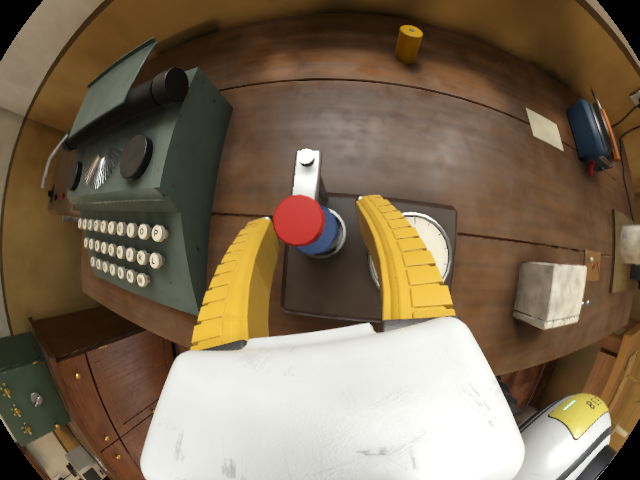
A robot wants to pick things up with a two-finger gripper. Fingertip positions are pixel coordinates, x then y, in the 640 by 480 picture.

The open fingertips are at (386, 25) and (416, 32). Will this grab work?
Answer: No

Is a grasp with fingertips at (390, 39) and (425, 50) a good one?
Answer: Yes

